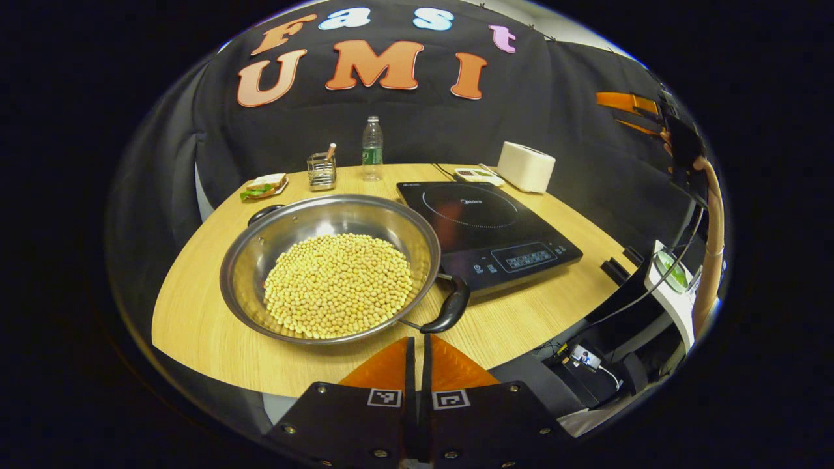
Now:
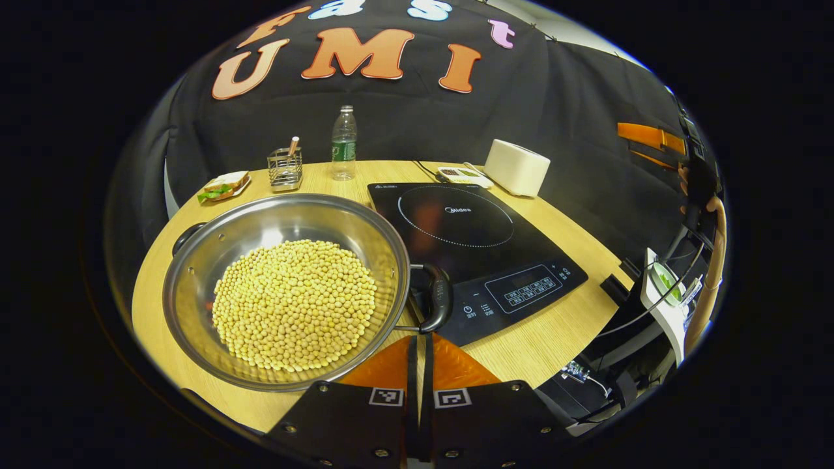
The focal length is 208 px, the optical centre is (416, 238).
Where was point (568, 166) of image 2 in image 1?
[576, 164]
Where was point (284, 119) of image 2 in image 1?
[313, 126]
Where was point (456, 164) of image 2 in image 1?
[471, 166]
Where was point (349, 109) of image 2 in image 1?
[375, 119]
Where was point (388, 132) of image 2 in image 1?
[409, 138]
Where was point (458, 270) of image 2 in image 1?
[470, 242]
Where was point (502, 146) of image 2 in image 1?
[512, 147]
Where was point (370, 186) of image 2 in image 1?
[398, 185]
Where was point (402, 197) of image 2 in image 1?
[425, 192]
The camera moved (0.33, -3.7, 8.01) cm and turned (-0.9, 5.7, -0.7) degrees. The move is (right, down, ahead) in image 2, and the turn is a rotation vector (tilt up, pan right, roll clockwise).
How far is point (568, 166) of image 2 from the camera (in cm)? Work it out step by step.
Same point in image 1: (576, 164)
Lens distortion: too large to triangulate
Estimated depth ≈ 82.8 cm
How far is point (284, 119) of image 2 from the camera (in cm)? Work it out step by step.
Same point in image 1: (313, 126)
Lens distortion: too large to triangulate
Estimated depth ≈ 51.4 cm
